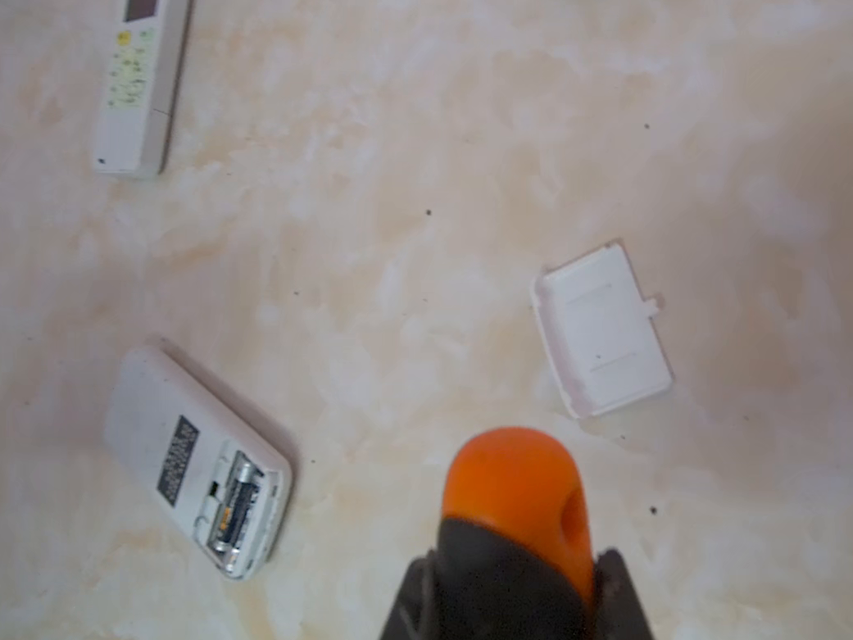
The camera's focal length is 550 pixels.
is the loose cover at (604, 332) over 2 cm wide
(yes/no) yes
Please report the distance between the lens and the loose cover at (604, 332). 0.187 m
